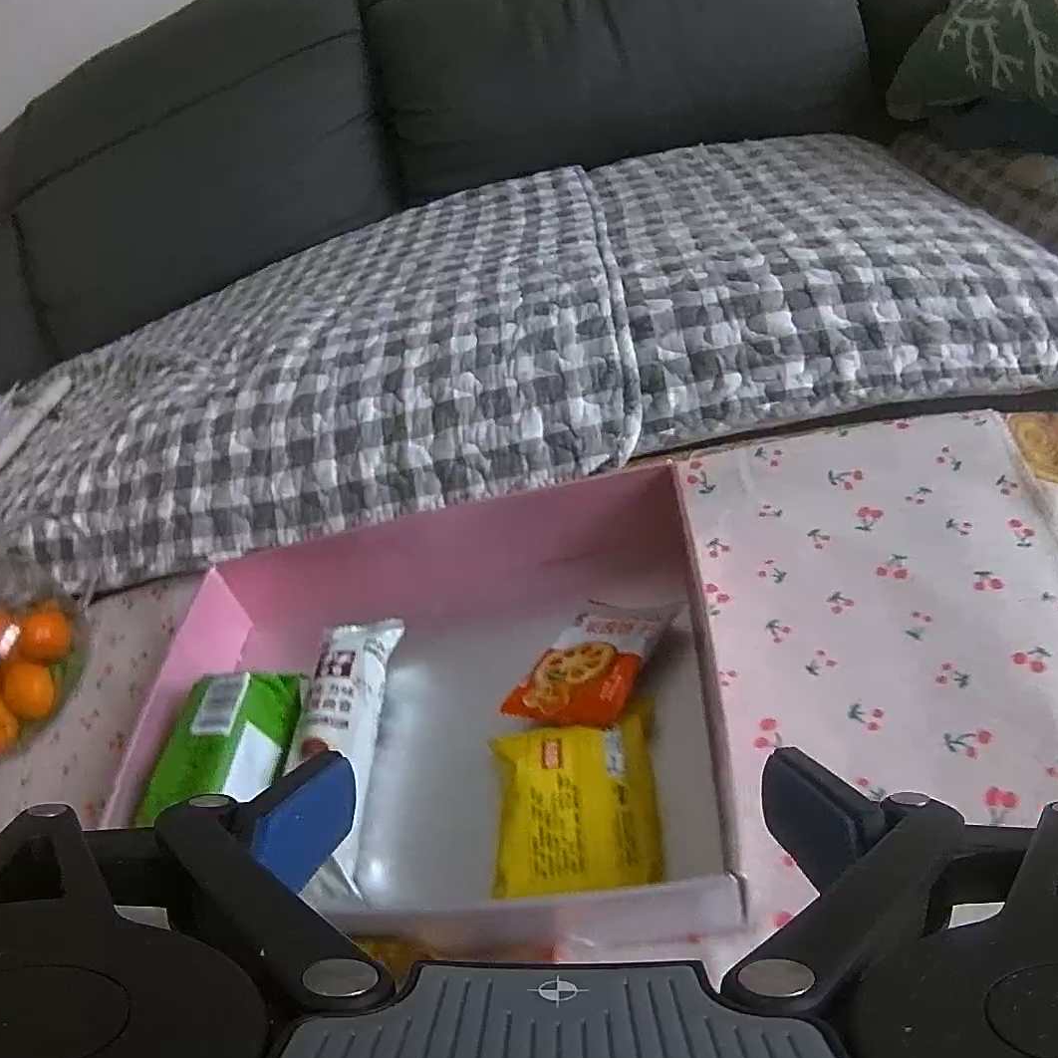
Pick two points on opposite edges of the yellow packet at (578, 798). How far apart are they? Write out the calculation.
True span ≈ 5.1 cm
Endpoints: (503, 804), (654, 793)
Span in pixels = √((654 − 503)² + (804 − 793)²) = 151 px
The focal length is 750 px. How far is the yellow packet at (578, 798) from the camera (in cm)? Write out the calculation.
Depth = focal length × true span ÷ span in pixels = 750 × 5.1 ÷ 151 = 25.3 cm
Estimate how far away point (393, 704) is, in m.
0.328
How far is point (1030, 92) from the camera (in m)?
0.427
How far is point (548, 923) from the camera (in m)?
0.203
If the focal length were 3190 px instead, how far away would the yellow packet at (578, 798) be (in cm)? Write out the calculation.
Depth = focal length × true span ÷ span in pixels = 3190 × 5.1 ÷ 151 = 107.7 cm
